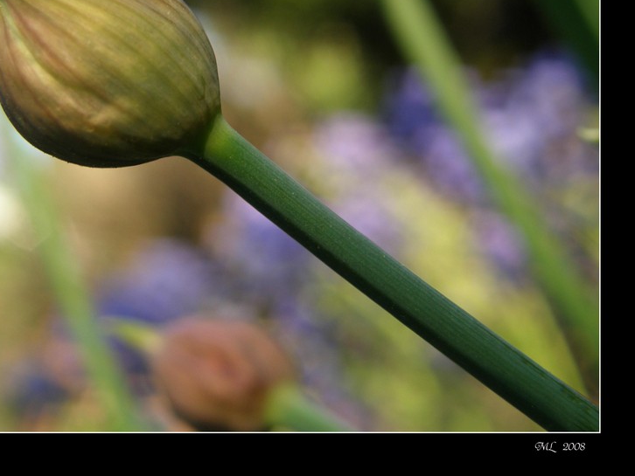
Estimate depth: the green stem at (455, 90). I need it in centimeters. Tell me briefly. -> The camera sees the green stem at (455, 90) at a depth of 22.9 cm.
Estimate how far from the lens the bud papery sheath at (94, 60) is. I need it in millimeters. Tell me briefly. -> Along the camera's viewing axis, the bud papery sheath at (94, 60) is 149 mm out.
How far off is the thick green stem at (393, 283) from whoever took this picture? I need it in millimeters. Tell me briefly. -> The camera sees the thick green stem at (393, 283) at a depth of 148 mm.
